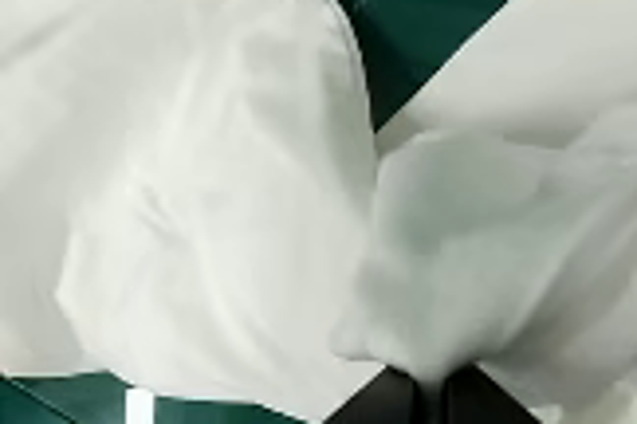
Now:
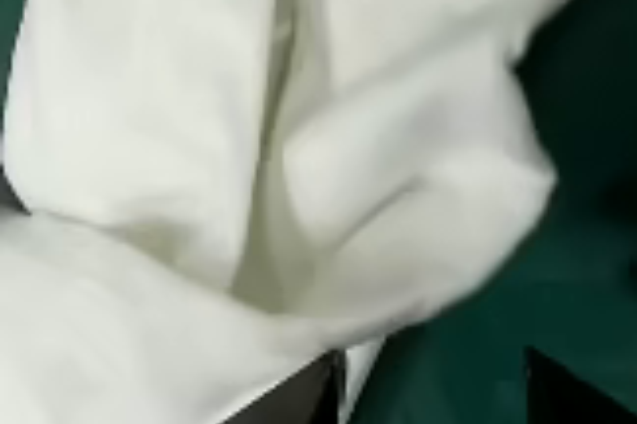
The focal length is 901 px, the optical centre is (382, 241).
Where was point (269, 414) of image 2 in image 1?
on the gripper
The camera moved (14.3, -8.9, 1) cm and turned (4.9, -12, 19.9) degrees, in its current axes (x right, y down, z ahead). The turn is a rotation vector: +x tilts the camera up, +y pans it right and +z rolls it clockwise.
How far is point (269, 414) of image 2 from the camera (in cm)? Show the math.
In image 1: it moves with the camera, so can't triangulate
Depth ≈ 13.6 cm
